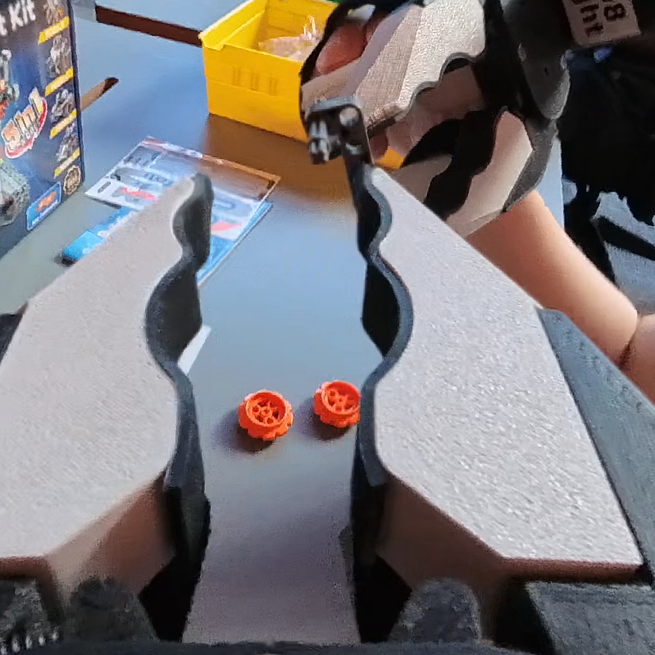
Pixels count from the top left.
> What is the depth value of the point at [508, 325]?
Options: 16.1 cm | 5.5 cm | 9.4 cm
9.4 cm
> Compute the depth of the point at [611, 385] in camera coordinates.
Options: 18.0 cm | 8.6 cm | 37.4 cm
8.6 cm
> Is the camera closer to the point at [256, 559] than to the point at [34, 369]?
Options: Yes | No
No
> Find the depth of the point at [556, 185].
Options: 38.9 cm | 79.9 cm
79.9 cm
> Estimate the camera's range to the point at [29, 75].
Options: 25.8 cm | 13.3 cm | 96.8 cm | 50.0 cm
50.0 cm
